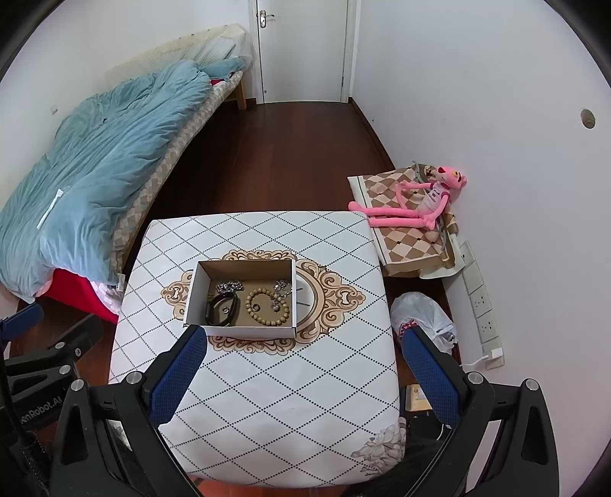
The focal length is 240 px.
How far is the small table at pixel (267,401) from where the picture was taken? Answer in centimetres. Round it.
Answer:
33 cm.
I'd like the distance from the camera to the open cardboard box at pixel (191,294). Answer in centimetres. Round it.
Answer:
36 cm.
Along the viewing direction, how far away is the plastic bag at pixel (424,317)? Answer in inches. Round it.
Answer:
27 in.
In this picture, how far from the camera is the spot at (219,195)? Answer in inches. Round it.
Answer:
48 in.
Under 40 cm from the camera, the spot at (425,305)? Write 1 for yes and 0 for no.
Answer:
0
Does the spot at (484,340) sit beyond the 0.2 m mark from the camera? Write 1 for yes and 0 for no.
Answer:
1
